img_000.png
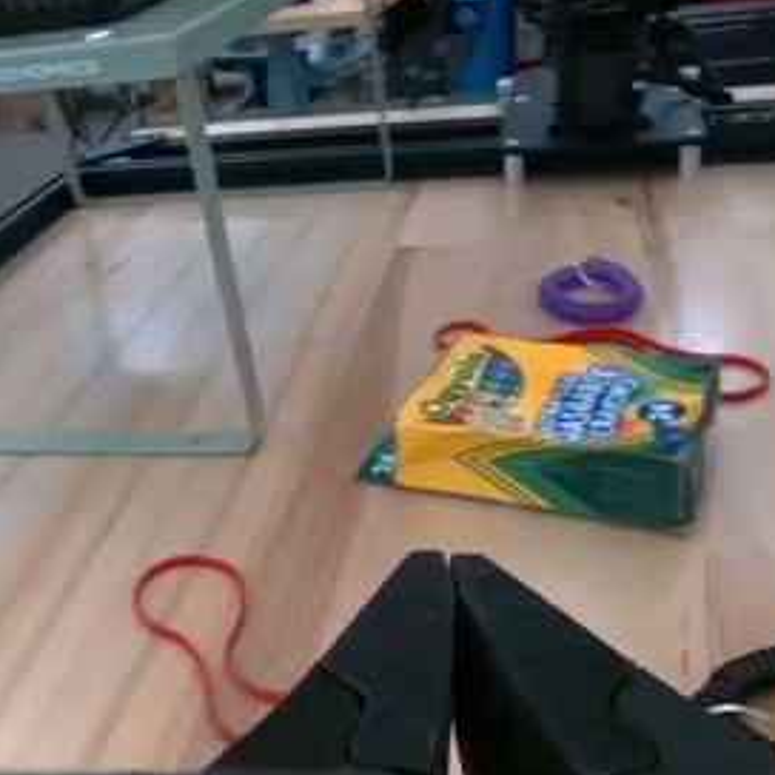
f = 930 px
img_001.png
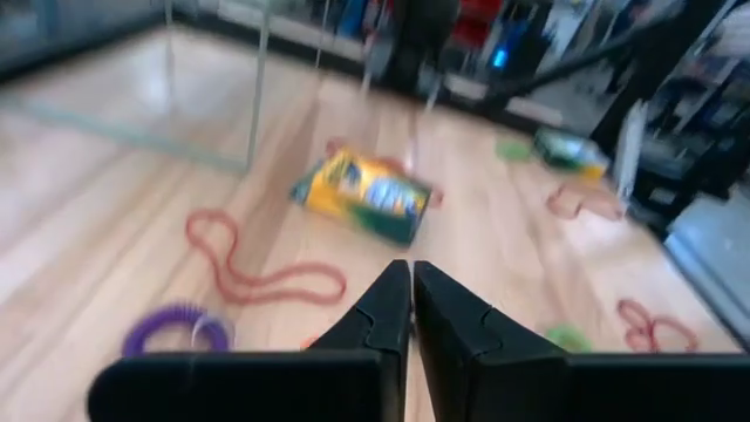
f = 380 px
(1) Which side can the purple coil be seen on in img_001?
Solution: left
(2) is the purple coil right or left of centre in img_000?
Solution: right
